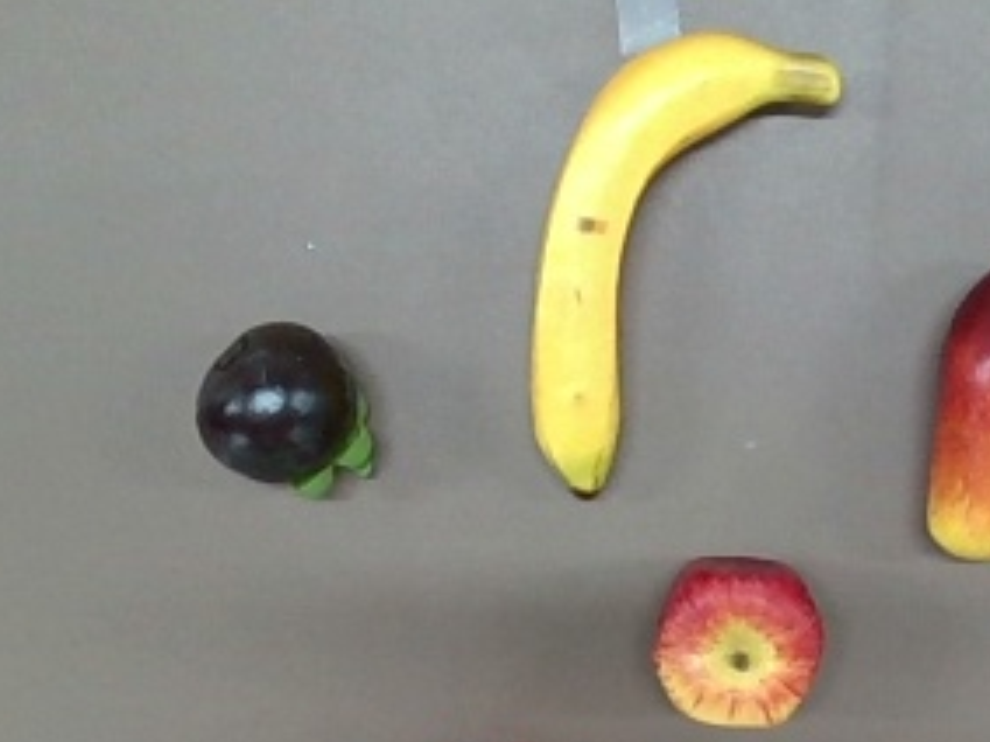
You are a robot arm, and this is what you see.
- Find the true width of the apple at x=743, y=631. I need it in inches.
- 2.5 inches.
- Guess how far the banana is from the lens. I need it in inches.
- 19.7 inches.
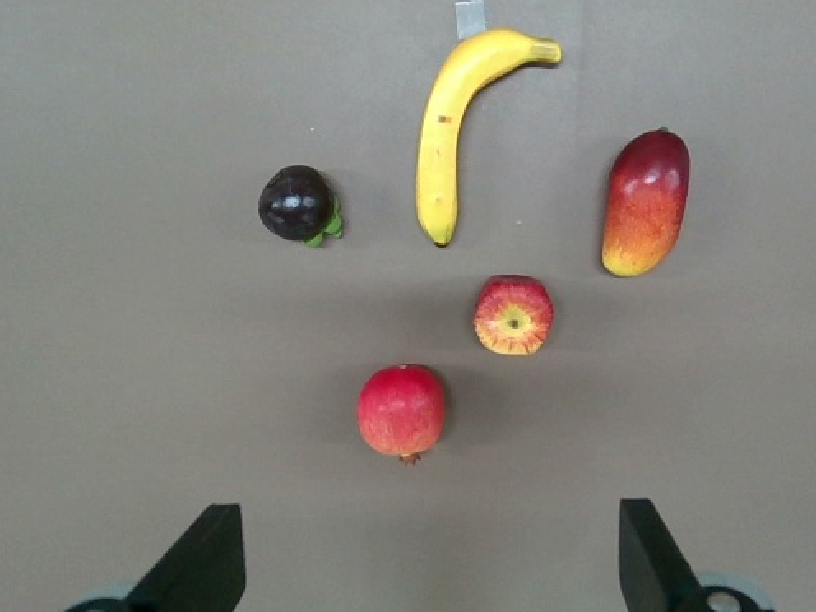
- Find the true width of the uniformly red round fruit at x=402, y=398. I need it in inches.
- 3.0 inches.
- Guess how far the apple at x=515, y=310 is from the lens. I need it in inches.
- 20.3 inches.
